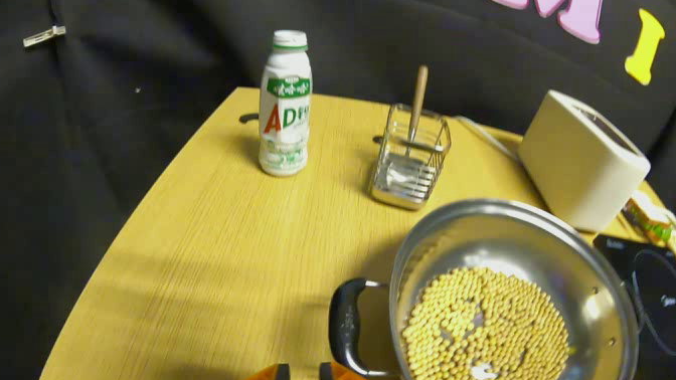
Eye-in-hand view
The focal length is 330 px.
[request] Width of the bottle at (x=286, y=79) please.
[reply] Probably around 53 millimeters.
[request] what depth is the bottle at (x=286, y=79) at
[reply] 303 millimeters or so.
